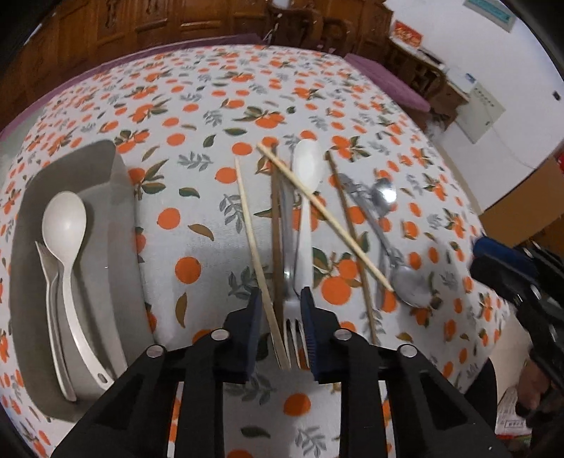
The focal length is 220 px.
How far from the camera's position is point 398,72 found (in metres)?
0.899

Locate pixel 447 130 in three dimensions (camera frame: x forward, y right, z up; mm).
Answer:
(1165, 1310, 863)

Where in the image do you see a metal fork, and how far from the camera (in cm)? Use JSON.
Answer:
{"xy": [292, 308], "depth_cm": 15.5}

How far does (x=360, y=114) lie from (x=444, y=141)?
1.590 meters

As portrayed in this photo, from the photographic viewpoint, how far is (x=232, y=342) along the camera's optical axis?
0.077 metres

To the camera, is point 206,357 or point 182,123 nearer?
point 206,357

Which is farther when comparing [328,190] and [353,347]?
[328,190]

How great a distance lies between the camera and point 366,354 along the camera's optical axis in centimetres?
6.5

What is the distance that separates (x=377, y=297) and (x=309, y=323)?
0.368ft

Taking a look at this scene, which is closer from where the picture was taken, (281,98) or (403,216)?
(403,216)

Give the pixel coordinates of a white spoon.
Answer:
[63,218]

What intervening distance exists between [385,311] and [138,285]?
0.675ft

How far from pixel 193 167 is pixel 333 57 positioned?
0.595 m

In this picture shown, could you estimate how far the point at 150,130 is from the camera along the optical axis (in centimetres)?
20.3

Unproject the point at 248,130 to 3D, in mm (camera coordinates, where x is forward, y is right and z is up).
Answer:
(229, -39, 128)

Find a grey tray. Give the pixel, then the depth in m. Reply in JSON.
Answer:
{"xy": [120, 211], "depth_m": 0.124}

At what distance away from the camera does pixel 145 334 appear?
0.115 m

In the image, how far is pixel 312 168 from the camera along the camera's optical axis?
0.207 metres

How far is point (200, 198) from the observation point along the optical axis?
18.0 cm

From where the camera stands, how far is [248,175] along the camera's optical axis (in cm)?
20.1

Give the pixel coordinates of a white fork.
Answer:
(49,275)
